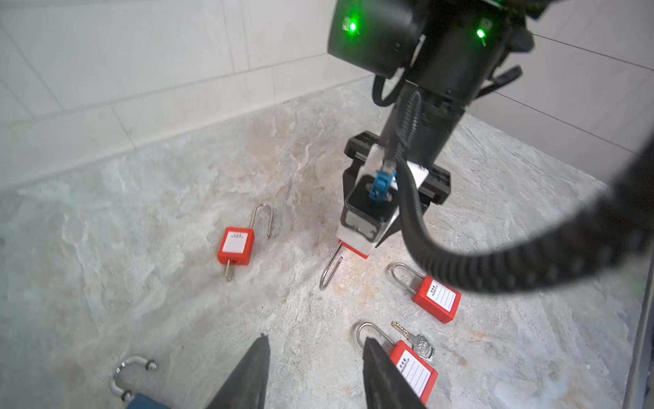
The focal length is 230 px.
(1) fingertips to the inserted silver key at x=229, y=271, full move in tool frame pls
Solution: Left: 11.0 centimetres / down: 10.6 centimetres / forward: 17.9 centimetres.
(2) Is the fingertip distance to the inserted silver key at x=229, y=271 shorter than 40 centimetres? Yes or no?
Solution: Yes.
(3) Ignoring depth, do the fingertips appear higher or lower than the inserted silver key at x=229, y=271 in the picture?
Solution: Lower.
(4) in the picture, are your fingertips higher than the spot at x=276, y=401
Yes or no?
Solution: Yes.
